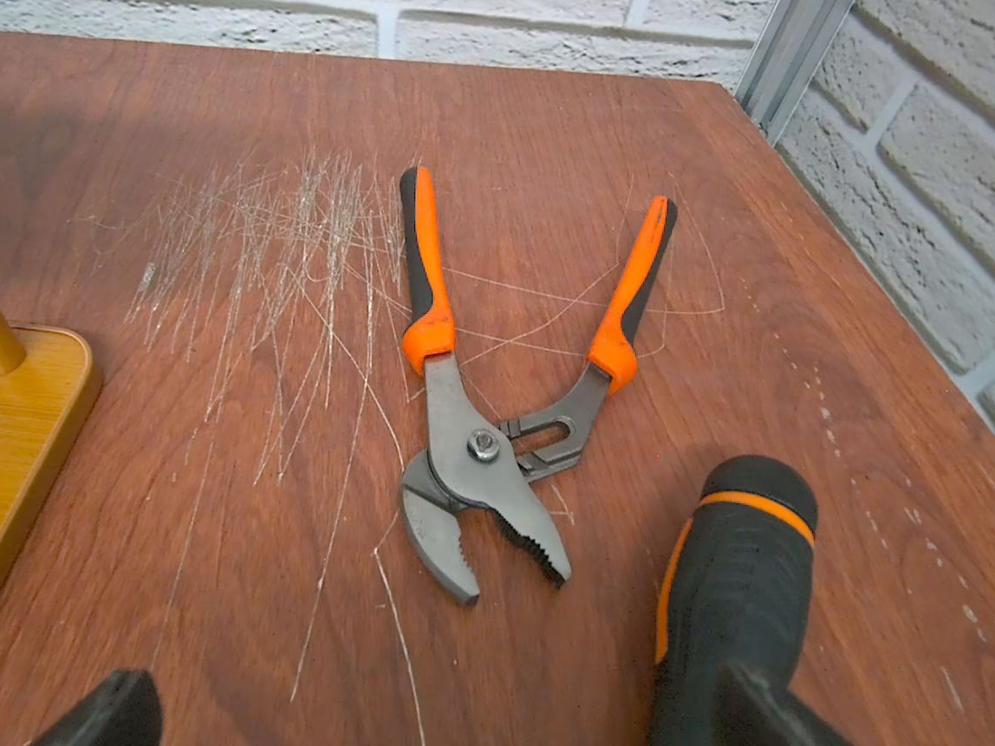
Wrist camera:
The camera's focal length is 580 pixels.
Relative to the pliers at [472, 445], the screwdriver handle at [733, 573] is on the right in the image.
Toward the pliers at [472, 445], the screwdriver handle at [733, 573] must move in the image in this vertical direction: up.
